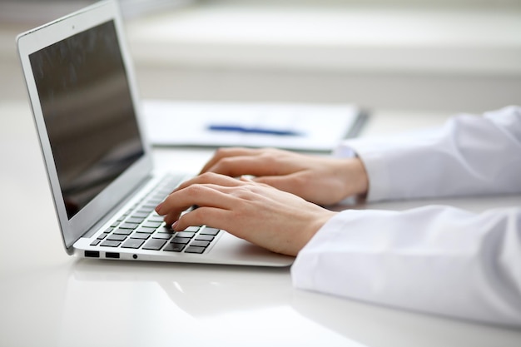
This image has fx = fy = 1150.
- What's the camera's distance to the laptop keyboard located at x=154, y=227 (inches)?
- approx. 40.2 in
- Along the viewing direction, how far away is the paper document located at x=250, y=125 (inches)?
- approx. 55.1 in
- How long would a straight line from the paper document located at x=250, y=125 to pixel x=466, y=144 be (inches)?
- approx. 12.4 in
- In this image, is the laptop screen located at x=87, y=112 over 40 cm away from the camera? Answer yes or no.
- yes
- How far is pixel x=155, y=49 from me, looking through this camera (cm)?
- approx. 182.6 cm
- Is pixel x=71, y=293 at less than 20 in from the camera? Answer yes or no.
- no
